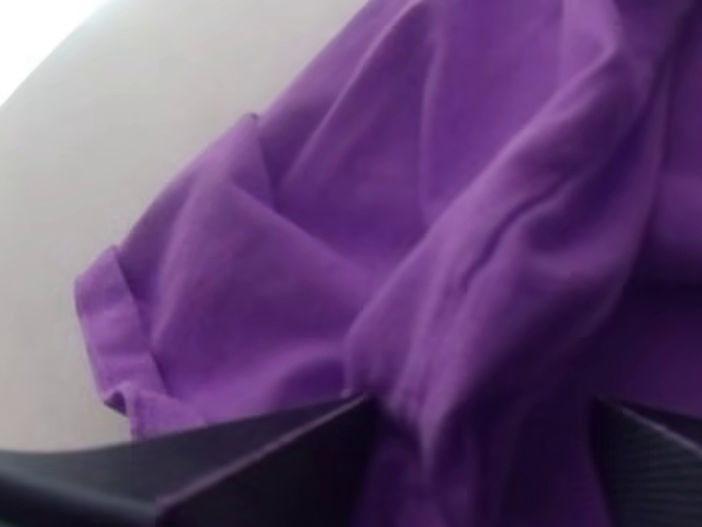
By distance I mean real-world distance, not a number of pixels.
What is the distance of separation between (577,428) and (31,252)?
0.695ft

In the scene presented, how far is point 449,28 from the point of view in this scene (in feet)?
0.476

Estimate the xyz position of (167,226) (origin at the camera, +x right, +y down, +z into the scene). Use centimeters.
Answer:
(-5.5, -1.1, 16.0)

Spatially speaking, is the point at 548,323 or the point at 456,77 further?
the point at 456,77

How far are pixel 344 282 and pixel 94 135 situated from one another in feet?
0.481

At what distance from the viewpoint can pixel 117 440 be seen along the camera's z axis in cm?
16.9

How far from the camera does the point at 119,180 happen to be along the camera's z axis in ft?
0.666

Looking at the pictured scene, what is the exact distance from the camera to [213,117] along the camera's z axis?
199 millimetres

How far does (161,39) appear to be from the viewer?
0.225 metres

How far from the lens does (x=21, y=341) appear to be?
0.195 m

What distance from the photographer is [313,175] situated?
0.154 m

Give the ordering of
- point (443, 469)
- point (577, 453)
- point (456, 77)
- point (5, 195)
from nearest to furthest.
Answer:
point (443, 469) → point (577, 453) → point (456, 77) → point (5, 195)

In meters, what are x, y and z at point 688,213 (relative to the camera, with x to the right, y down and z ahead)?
(0.084, -0.013, 0.123)

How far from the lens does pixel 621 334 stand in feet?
0.416

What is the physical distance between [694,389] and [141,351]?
0.484 ft

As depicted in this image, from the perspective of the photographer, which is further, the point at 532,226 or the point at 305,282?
the point at 305,282

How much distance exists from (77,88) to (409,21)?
0.553ft

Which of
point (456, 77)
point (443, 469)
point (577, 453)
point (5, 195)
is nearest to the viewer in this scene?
point (443, 469)

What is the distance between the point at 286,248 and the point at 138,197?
3.41 inches

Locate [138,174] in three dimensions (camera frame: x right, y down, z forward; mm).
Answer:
(-82, -33, 201)

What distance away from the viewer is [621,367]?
12.5 cm

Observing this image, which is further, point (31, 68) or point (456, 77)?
point (31, 68)
